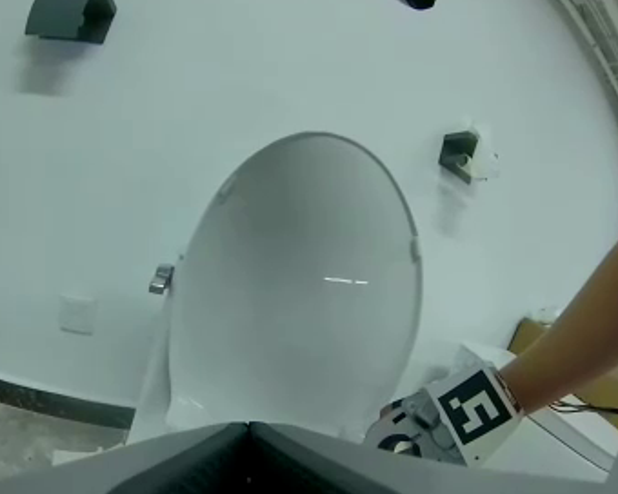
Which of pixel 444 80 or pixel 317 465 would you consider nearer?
pixel 317 465

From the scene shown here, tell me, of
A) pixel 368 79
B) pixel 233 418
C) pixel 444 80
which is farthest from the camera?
pixel 444 80

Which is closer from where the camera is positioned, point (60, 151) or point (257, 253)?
point (257, 253)

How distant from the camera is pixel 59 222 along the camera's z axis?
0.501 meters

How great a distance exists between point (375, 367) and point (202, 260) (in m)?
0.305

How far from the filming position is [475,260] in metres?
1.069

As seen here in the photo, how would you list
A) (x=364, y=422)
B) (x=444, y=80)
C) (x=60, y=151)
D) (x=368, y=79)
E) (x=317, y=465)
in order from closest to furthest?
(x=317, y=465)
(x=364, y=422)
(x=60, y=151)
(x=368, y=79)
(x=444, y=80)

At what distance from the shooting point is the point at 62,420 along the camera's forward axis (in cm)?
51.9

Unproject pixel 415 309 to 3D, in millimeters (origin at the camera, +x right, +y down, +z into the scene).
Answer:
(173, 97, 434)

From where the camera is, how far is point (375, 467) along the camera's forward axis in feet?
0.211

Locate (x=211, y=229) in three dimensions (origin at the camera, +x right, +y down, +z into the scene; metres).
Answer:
(-0.120, -0.024, 0.331)

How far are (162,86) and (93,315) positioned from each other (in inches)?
23.78

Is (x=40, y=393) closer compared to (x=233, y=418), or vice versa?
(x=233, y=418)

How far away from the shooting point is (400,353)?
42.1 centimetres

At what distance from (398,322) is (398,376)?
0.090 metres

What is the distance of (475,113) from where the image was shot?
970mm

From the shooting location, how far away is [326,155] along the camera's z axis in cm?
40.5

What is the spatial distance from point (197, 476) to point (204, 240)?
294 mm

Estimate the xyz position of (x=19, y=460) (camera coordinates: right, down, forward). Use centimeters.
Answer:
(-73.2, 54.4, 33.1)

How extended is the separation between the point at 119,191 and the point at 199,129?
24.3 cm

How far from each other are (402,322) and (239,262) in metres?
0.271

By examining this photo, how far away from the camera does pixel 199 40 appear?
1.917 ft

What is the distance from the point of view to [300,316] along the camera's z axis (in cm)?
37.2
